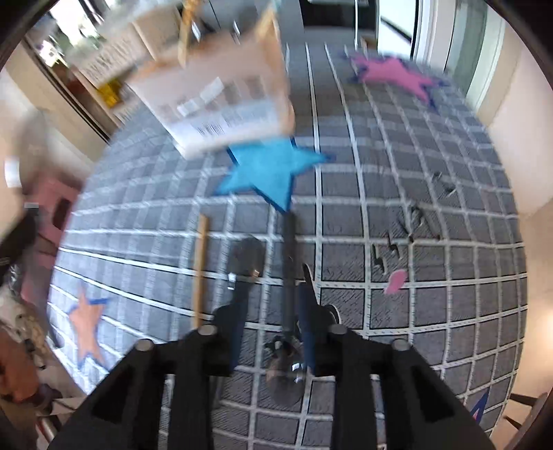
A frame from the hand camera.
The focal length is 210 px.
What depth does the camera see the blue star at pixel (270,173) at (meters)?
Approx. 0.217 meters
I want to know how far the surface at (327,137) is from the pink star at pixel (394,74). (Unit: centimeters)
Approx. 24.6 centimeters
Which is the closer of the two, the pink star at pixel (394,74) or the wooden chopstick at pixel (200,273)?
The wooden chopstick
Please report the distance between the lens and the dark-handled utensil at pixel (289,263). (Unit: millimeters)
Approx. 181 millimeters
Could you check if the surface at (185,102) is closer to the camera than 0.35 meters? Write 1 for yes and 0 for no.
1
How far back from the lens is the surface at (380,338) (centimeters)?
Approx. 14.3 centimeters
